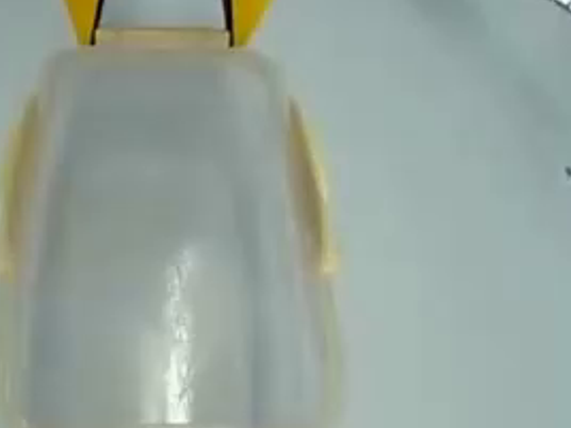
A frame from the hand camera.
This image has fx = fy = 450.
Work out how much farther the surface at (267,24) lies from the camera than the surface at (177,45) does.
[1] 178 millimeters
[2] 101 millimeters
[1]
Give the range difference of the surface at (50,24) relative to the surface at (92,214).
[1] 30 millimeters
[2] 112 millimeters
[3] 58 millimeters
[2]
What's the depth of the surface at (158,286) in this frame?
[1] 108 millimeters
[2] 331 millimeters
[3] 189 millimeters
[3]
